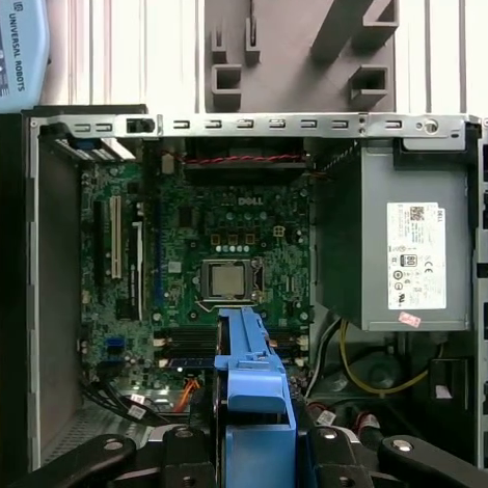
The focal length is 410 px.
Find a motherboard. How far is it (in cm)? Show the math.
Pixel: (178, 249)
Endpoints: (82, 272), (310, 270)
Apparent size = √((310 - 82)² + (272 - 270)²) = 228 px
True size ≈ 24.2 cm
Distance = focal length × true size / apparent size = 410 × 24.2 / 228 = 43.5 cm
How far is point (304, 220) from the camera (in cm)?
43.8
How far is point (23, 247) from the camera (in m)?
0.28
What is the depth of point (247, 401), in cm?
12.5
